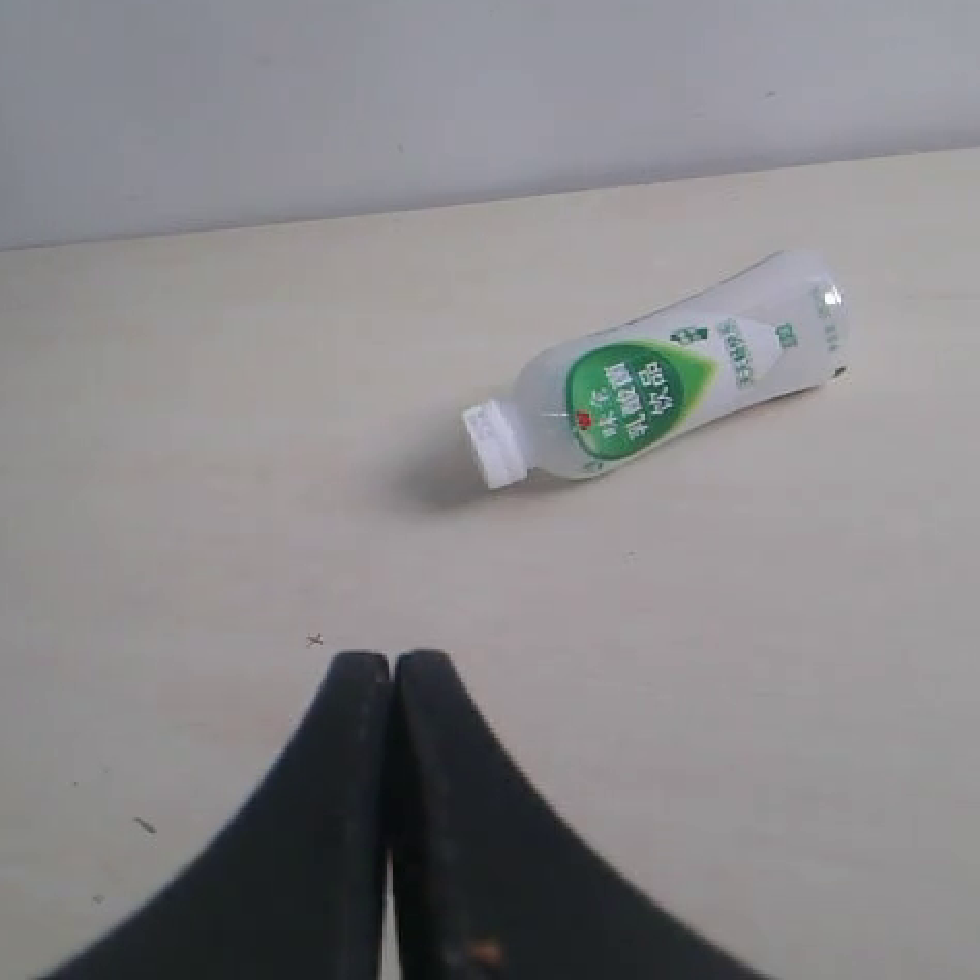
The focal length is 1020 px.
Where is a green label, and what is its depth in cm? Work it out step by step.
Position in the image: (629, 389)
Endpoints: (571, 422), (705, 356)
Size in pixels = sqrt((705 - 571)^2 + (422 - 356)^2) = 149 px
True size: about 6.6 cm
Distance = focal length * true size / size in pixels = 1020 * 6.6 / 149 = 45.2 cm
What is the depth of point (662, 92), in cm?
64.2
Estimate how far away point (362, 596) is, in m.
0.49
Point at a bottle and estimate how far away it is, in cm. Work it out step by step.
Position in the image: (757, 338)
Endpoints: (474, 452), (843, 300)
Size in pixels = sqrt((843 - 474)^2 + (452 - 300)^2) = 399 px
True size: about 17.4 cm
Distance = focal length * true size / size in pixels = 1020 * 17.4 / 399 = 44.5 cm
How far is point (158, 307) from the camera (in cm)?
77.8
